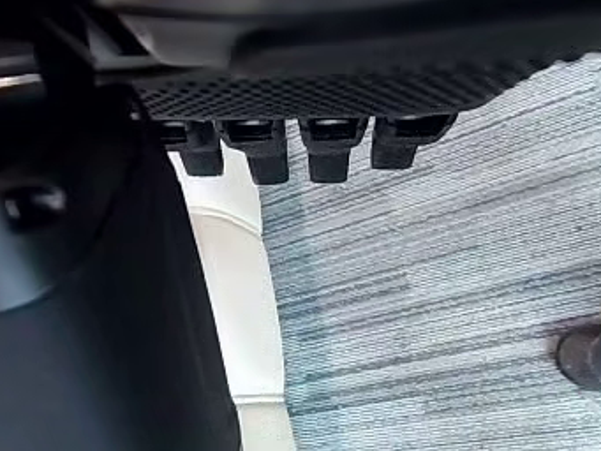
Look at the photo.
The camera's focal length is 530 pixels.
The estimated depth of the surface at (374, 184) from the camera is 698 millimetres.
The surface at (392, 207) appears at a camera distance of 681 millimetres.
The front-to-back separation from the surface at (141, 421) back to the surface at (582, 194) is 534 millimetres.
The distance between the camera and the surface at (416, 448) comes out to 618 millimetres.
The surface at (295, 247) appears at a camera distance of 729 millimetres.
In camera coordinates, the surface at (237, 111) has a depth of 78 millimetres.
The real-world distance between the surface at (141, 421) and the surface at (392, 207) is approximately 641 millimetres.
